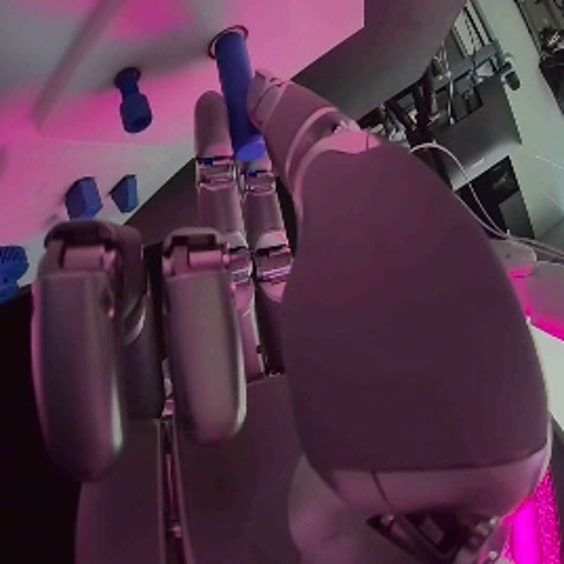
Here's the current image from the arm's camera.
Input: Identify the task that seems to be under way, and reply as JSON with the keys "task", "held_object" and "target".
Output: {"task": "inserting or removing a peg", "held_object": "blue cylindrical peg", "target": "round hole in a pale board"}
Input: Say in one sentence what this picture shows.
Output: A metallic robotic hand pinches a blue cylindrical peg at a hole in a pale board that has other blue pieces on it.
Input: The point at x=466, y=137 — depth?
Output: Maybe 1.143 meters.
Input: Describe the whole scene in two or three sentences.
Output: A grey, jointed robotic hand fills much of the view, holding a blue rod between its thumb and fingers while two other fingers are curled. The rod meets a round hole in a pale panel, where several other blue pieces of different shapes can be seen to the left. Pink light tints the scene, and cables and equipment are visible in the background at the right.
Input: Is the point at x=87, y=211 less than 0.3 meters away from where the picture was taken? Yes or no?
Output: yes
